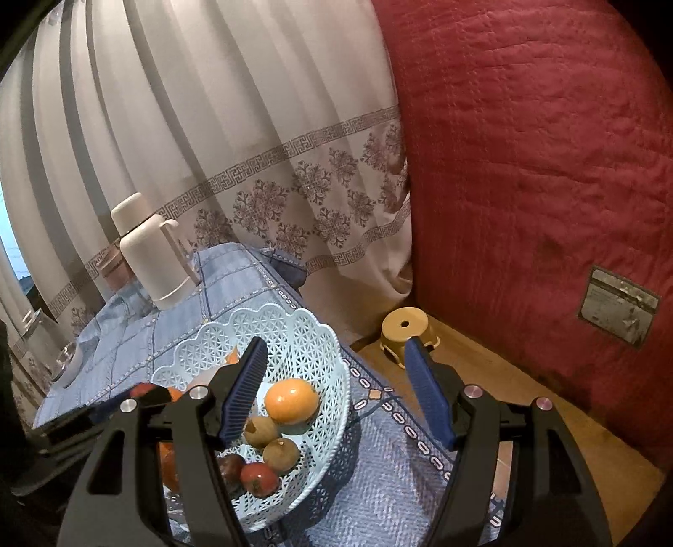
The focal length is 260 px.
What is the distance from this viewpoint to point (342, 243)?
0.862m

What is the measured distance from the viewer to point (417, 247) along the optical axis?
1.055 m

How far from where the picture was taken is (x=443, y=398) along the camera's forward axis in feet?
0.244

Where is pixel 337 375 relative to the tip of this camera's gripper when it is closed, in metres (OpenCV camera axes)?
(0.002, 0.035, 0.047)

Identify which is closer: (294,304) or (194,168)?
(294,304)

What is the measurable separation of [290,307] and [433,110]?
0.819 m

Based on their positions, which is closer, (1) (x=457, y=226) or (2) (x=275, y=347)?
(2) (x=275, y=347)

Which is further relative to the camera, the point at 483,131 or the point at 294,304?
the point at 483,131

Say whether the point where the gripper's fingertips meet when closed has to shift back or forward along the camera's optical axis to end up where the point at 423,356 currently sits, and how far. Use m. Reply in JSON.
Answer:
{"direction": "back", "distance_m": 0.029}

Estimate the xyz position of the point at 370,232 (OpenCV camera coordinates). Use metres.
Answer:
(0.133, -0.155, 0.924)

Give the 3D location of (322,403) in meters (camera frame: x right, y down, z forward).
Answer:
(-0.008, 0.100, 0.184)

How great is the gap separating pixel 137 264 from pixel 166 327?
15.3 centimetres

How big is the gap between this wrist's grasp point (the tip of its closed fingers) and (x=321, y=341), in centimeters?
8.0

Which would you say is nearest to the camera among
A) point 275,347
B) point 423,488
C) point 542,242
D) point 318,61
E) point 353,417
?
point 423,488

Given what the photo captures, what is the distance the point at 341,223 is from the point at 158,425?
2.652 feet

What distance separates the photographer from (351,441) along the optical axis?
0.163 metres

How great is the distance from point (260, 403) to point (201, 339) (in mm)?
96

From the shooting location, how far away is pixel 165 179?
1.880 feet

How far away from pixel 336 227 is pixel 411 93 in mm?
595

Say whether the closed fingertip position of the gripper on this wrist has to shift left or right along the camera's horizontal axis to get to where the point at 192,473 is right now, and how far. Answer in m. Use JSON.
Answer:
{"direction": "left", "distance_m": 0.037}

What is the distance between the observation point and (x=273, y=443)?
0.517 feet

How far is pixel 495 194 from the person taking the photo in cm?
64.3

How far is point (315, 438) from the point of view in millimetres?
167

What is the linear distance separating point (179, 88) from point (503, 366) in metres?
1.411

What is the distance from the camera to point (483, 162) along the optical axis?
2.094 feet

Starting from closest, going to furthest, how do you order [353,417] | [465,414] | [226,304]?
[465,414], [353,417], [226,304]

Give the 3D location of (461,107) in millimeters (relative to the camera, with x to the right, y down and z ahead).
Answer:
(401, -528, 613)
